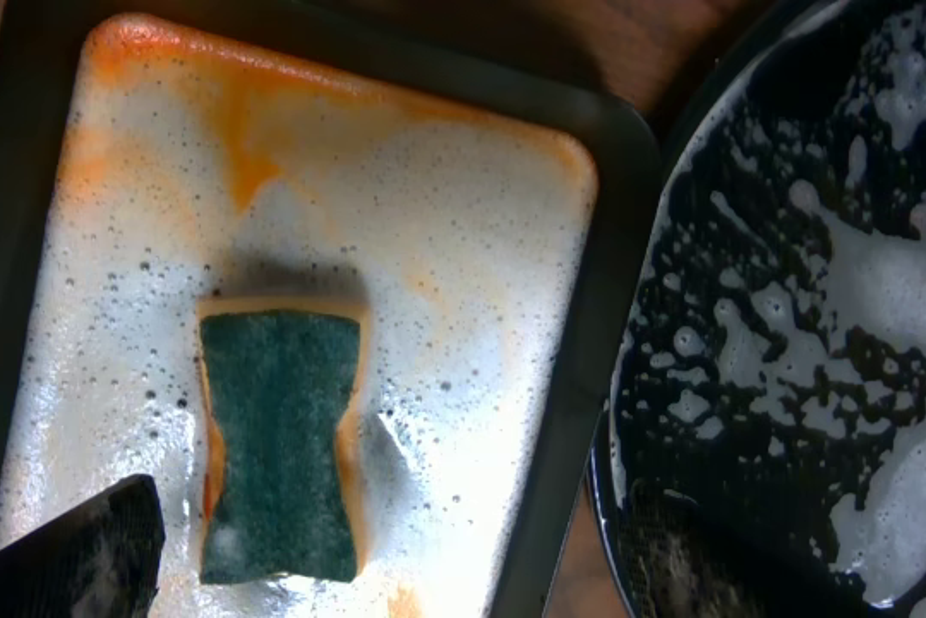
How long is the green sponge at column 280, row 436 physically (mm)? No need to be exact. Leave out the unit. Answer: 88
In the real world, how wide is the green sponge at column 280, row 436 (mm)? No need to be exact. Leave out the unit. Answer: 48
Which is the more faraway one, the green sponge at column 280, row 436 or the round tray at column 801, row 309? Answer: round tray
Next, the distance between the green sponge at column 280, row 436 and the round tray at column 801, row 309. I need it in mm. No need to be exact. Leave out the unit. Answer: 209
